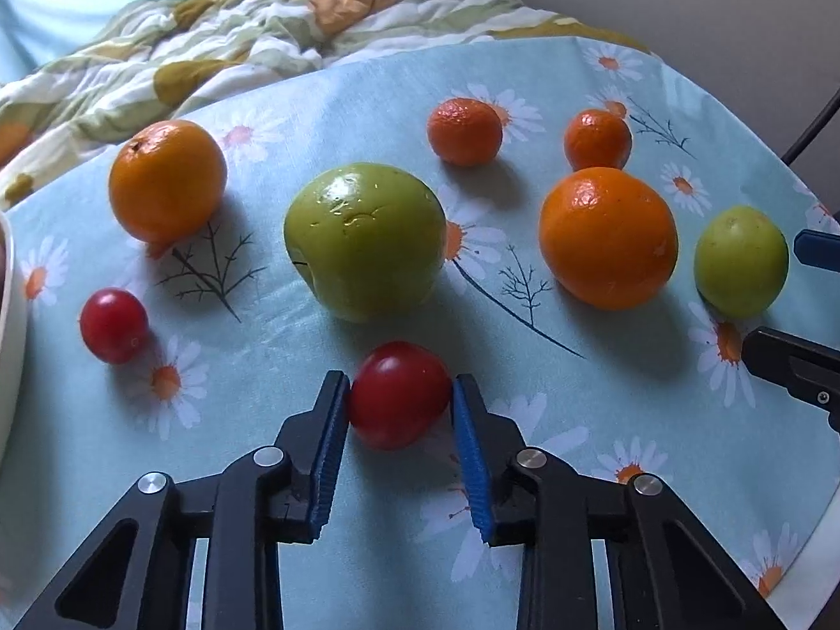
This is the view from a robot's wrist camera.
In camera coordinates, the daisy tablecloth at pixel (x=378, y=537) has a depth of 11.1 cm.
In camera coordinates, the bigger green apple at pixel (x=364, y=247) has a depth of 11.1 cm.
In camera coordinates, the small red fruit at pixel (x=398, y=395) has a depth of 11.2 cm.
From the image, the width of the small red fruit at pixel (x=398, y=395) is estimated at 3.5 cm.
